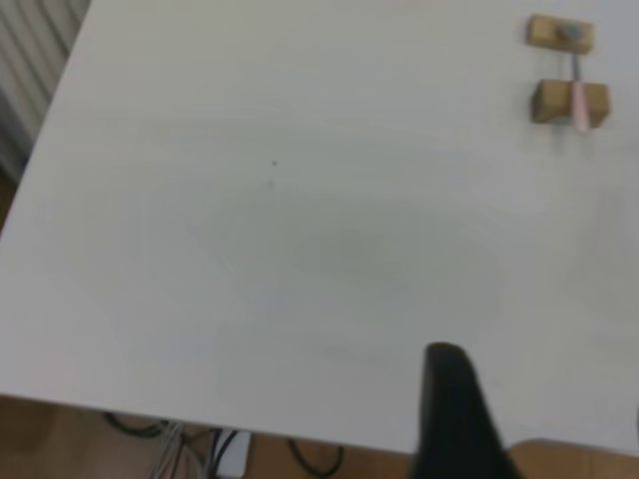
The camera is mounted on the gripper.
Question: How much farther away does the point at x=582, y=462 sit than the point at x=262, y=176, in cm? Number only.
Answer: 70.3

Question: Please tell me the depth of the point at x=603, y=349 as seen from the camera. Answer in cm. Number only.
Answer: 48.3

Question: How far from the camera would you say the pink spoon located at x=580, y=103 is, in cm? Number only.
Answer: 53.7

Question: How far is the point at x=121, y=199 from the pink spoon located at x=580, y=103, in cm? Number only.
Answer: 40.7

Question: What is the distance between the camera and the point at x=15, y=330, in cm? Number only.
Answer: 48.3

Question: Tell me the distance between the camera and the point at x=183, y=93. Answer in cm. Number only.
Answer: 57.9

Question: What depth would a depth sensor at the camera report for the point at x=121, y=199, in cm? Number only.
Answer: 53.2

